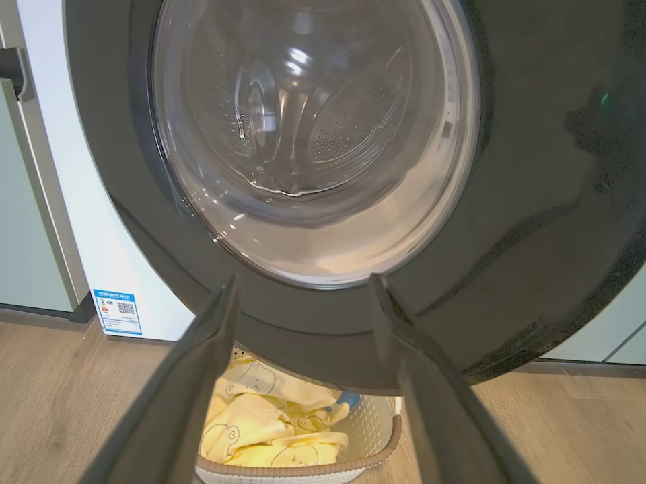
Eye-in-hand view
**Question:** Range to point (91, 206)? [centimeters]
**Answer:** 42.4 centimeters or so.

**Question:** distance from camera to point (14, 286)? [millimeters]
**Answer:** Looks like 505 millimeters.

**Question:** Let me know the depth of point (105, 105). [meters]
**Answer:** About 0.316 meters from the camera.

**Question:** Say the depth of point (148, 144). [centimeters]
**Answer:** Approximately 35.3 centimeters.

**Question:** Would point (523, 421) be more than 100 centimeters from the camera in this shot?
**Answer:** no

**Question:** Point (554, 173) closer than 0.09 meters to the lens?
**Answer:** no

